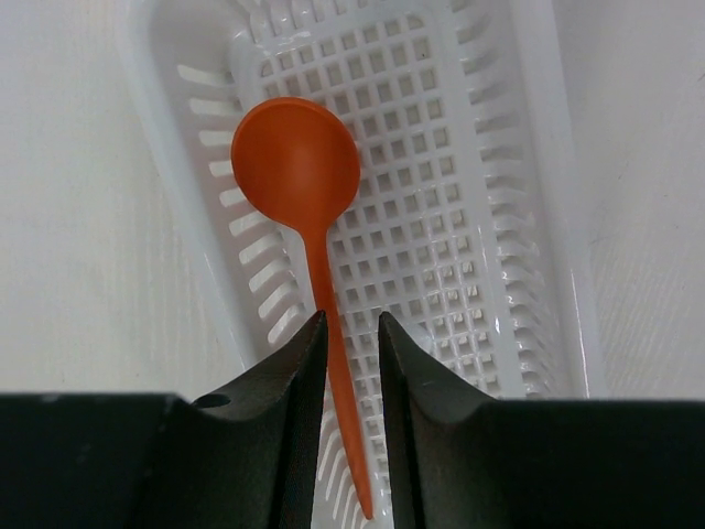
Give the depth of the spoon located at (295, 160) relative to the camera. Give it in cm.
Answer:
12.8 cm.
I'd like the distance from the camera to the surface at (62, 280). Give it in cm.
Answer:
17.4 cm.
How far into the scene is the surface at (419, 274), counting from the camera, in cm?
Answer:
15.9 cm.
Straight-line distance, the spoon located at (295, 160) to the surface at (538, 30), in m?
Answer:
0.087 m.
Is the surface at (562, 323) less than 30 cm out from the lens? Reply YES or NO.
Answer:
YES.
